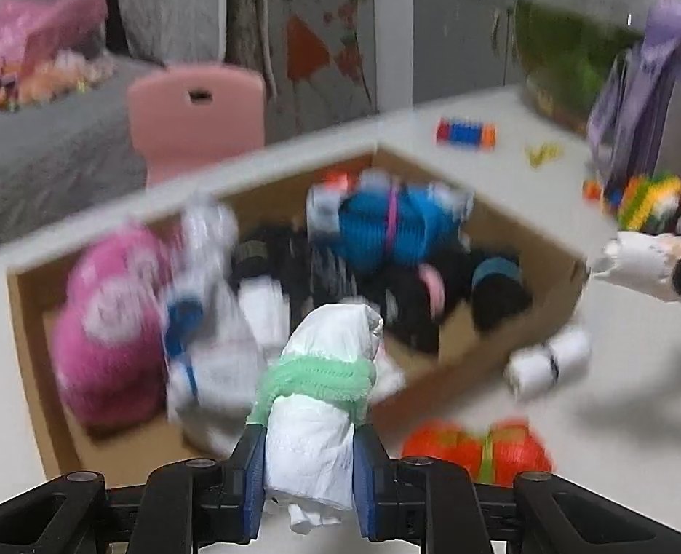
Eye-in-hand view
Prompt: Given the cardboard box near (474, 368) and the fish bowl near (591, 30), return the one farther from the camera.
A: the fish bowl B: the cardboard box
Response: A: the fish bowl

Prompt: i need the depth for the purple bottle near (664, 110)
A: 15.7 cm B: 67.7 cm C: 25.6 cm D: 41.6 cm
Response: D: 41.6 cm

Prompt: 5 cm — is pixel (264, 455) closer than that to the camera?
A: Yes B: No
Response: B: No

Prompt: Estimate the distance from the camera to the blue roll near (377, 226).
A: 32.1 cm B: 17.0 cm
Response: A: 32.1 cm

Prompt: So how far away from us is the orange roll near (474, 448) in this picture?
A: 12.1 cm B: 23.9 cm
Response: B: 23.9 cm

